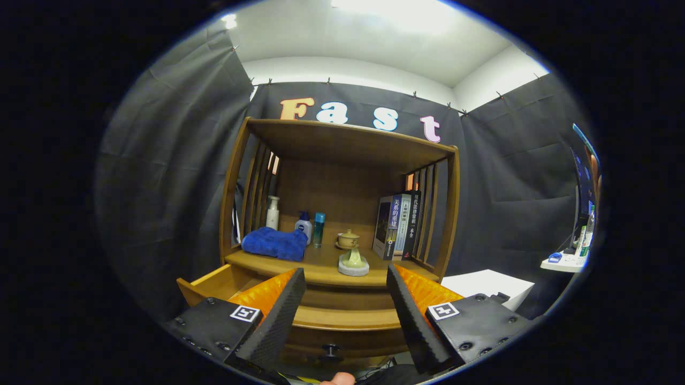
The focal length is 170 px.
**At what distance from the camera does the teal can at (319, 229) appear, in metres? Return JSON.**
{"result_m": 0.658}

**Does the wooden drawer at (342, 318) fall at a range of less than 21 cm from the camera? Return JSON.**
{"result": false}

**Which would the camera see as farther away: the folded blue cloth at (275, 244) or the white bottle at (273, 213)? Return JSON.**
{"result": "white bottle"}

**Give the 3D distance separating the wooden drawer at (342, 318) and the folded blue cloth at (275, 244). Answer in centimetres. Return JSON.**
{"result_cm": 28.7}

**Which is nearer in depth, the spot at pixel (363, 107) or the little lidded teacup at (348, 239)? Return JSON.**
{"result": "little lidded teacup at (348, 239)"}

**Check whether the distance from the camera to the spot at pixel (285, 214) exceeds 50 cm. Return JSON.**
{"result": true}

